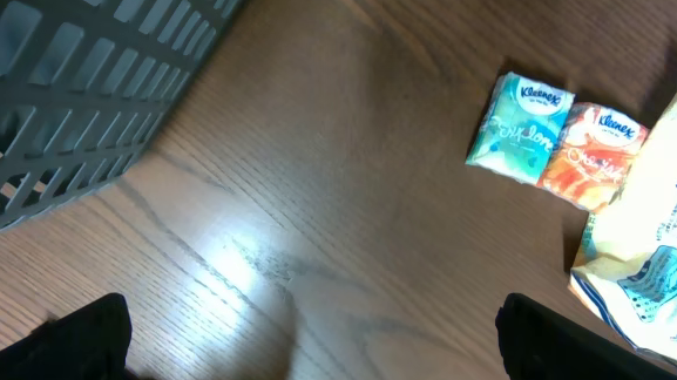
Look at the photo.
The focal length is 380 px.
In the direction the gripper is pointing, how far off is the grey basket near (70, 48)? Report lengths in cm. About 8.9 centimeters
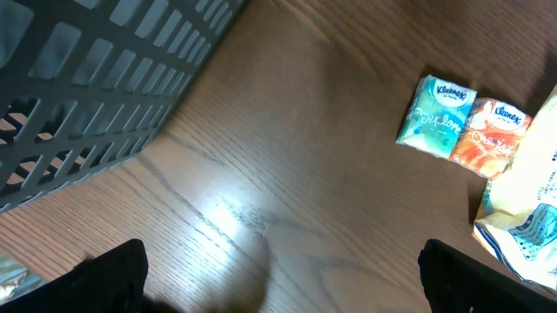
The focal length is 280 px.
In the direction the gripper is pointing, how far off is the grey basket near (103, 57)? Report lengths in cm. About 8.9 centimeters
